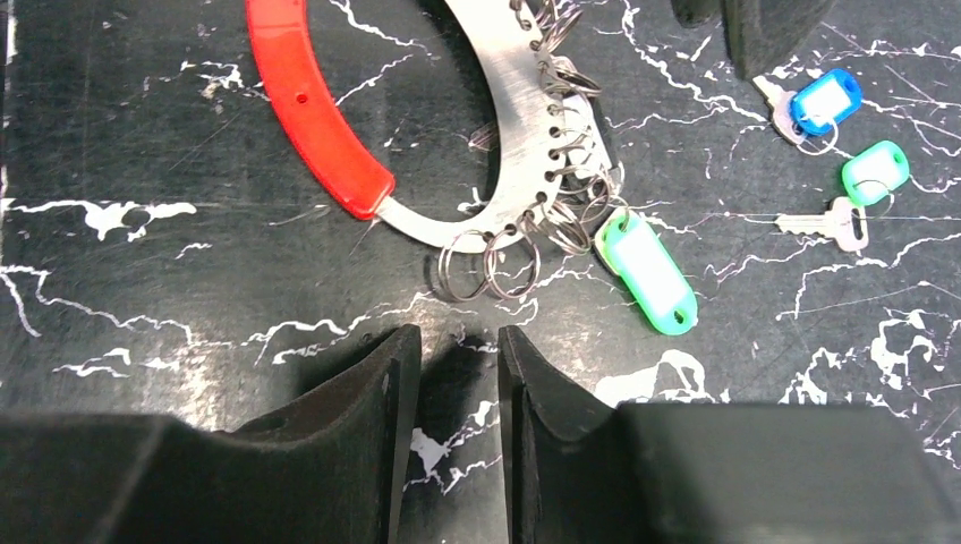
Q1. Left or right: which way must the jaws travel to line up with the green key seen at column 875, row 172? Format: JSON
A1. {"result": "right"}

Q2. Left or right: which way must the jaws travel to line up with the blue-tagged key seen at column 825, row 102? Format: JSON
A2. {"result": "right"}

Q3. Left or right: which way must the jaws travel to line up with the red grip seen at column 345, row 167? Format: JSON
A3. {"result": "left"}

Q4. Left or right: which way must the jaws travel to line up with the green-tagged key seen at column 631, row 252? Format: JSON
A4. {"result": "right"}

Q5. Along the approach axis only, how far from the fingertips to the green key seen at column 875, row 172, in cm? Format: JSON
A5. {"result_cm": 10}

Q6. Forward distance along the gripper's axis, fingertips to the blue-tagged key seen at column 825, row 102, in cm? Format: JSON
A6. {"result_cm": 12}

